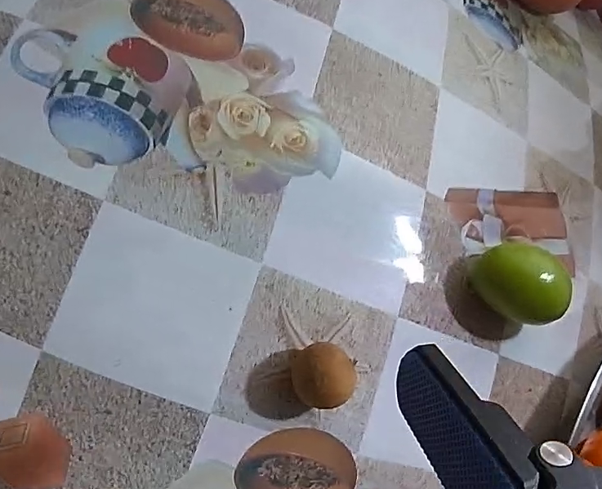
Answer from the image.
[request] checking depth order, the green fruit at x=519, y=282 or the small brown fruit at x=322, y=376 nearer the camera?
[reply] the small brown fruit
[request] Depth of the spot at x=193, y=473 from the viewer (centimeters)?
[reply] about 17 cm
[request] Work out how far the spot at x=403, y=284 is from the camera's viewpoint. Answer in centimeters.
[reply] about 22 cm
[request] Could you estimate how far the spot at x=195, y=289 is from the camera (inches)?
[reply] about 7 in
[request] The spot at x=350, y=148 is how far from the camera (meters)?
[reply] about 0.22 m
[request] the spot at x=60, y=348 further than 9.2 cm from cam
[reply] yes
